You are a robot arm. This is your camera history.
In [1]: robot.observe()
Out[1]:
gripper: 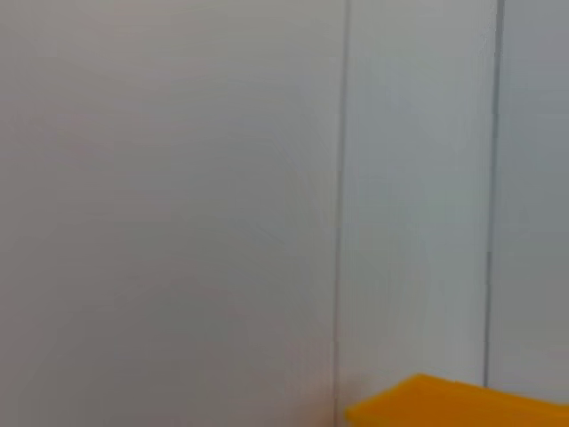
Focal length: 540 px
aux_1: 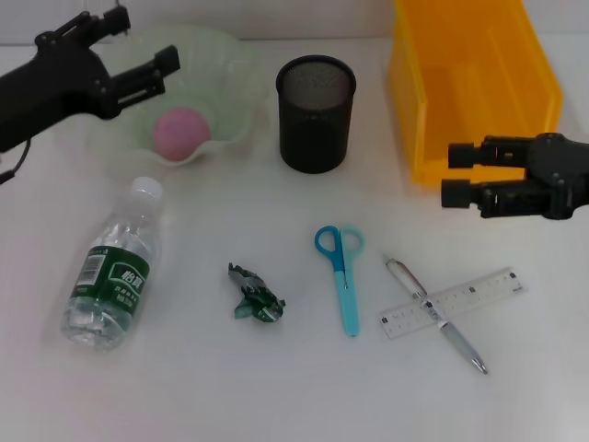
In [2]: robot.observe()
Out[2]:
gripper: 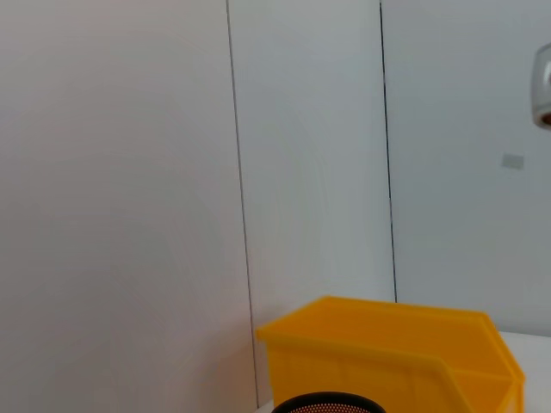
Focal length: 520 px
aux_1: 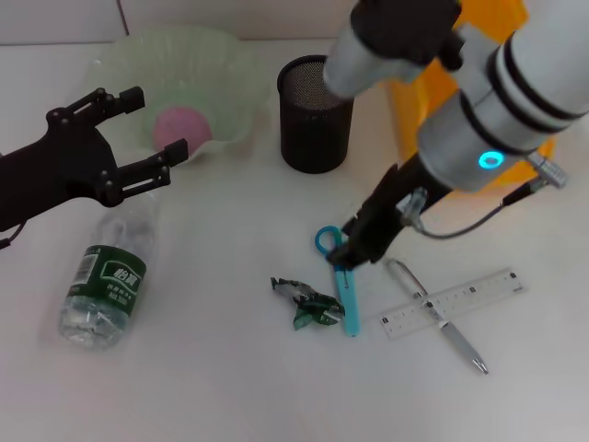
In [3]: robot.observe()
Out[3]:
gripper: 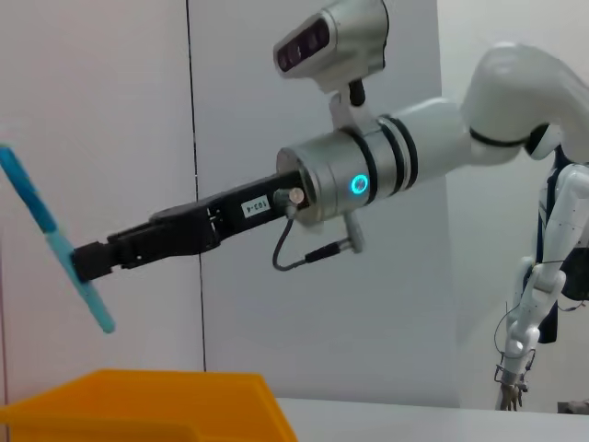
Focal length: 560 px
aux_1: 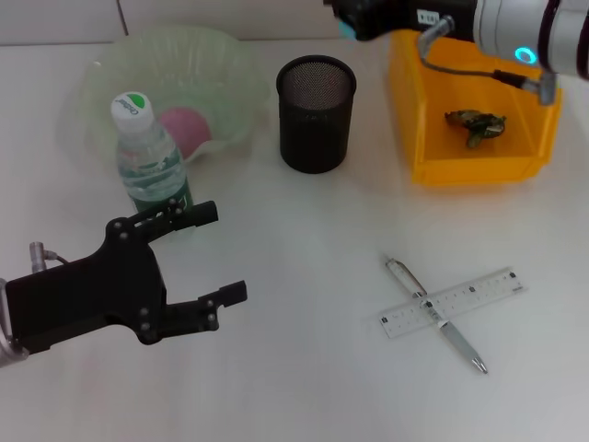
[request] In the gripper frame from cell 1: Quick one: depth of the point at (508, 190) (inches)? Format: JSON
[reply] {"value_in": 33.3}
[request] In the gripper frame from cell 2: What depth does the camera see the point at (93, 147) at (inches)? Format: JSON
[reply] {"value_in": 17.4}
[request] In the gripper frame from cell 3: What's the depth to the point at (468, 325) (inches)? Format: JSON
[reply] {"value_in": 87.7}
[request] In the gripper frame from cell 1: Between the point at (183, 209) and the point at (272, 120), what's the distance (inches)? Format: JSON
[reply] {"value_in": 4.8}
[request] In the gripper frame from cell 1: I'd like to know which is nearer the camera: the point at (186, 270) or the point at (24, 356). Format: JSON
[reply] {"value": "point at (24, 356)"}
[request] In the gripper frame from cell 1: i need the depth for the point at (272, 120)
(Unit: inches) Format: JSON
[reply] {"value_in": 18.8}
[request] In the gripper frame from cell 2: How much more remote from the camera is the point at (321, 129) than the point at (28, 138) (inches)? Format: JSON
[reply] {"value_in": 13.3}
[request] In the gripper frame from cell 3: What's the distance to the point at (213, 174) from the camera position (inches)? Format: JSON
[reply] {"value_in": 36.1}
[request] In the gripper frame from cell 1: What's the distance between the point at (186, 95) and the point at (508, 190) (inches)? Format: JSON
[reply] {"value_in": 24.2}
